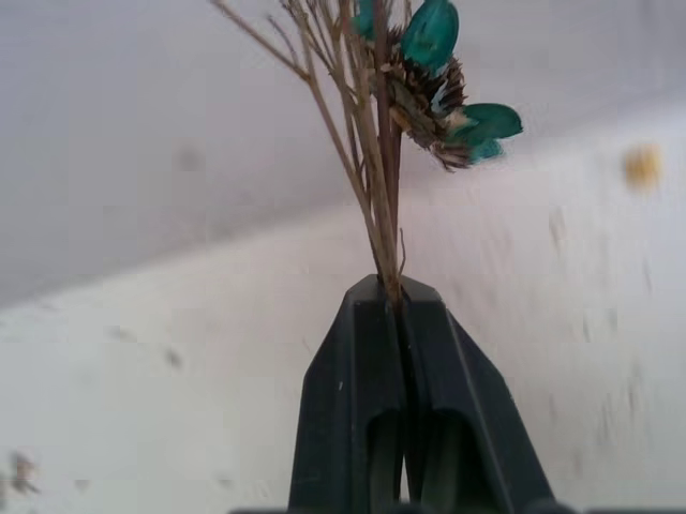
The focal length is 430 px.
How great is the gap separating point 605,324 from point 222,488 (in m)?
0.152

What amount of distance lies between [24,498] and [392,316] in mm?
164

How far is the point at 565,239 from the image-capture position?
6.93 inches

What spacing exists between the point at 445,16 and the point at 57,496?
19.7cm

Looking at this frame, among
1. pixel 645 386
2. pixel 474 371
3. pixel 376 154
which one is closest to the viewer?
pixel 474 371

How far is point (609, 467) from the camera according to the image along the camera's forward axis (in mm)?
135

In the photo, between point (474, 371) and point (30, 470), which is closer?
point (474, 371)

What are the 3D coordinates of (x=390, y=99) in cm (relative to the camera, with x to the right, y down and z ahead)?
(1.1, -3.7, 9.4)

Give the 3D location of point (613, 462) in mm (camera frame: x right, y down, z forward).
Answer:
(88, 66, 136)

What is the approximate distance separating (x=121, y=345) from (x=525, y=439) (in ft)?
0.541

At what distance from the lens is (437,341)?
0.071 m

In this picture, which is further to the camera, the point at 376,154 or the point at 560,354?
the point at 560,354

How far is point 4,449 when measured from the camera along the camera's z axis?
16.0 cm

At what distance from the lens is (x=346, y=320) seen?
7.7cm

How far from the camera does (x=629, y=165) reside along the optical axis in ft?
0.621

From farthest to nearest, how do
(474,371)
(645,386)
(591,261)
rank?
(591,261)
(645,386)
(474,371)

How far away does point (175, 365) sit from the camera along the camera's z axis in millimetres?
168

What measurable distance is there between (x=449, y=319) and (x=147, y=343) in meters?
0.143

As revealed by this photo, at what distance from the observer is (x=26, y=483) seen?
154mm

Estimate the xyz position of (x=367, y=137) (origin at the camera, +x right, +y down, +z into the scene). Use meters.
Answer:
(0.005, -0.027, 0.092)

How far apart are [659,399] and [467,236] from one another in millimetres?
89

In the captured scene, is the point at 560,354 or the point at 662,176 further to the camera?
the point at 662,176

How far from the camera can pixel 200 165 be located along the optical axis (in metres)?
0.212
